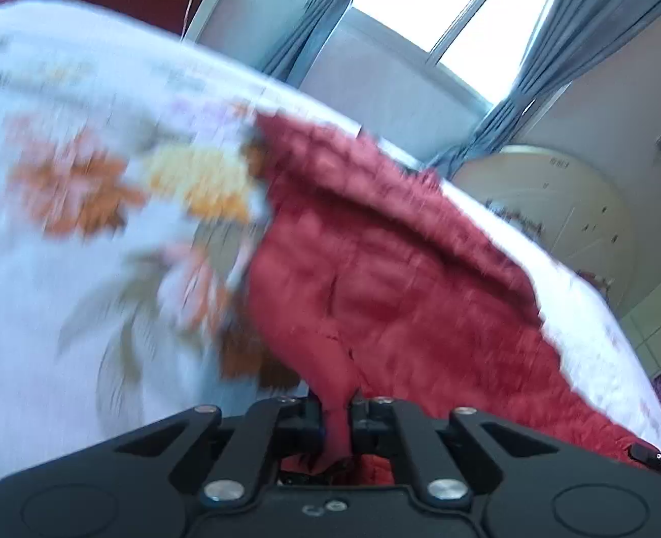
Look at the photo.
does the round white board at (x=549, y=202) exceed 1000 mm in distance from the camera
Answer: Yes.
does the flowered bed at (x=42, y=273) exceed 250 mm in distance from the camera
Answer: No.
does the red jacket at (x=387, y=273) exceed 210 mm in distance from the camera
Answer: Yes.
does pixel (x=616, y=216) exceed 1300 mm in distance from the camera
Answer: Yes.
does pixel (x=117, y=330) exceed 90 mm in distance from the camera
Answer: Yes.
does pixel (x=95, y=438) exceed 50 mm in distance from the camera
Answer: Yes.
Along the viewing direction, how far away is pixel (x=483, y=282)?
Answer: 408 mm.
